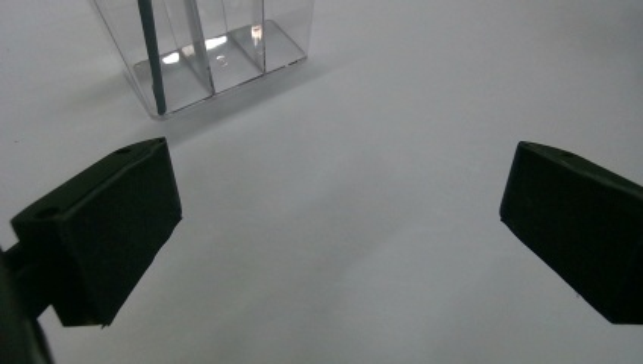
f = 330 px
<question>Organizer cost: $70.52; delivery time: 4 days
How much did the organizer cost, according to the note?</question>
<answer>The organizer cost $70.52.</answer>
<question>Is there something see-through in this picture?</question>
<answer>Yes, there is a clear plastic container with dividers near the top left.</answer>
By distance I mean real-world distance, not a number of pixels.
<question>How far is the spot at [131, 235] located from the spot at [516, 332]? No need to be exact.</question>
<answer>19 cm.</answer>
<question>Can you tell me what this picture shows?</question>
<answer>Two dark gripper fingers are spread over a plain pale grey surface, with a clear divided plastic container holding a thin dark stick at the upper left.</answer>
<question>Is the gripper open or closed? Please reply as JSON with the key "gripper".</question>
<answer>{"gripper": "open"}</answer>
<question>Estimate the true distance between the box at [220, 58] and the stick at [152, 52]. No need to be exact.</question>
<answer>4 cm.</answer>
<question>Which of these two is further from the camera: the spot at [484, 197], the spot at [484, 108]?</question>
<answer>The spot at [484, 108].</answer>
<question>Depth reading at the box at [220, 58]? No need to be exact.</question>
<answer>21 cm.</answer>
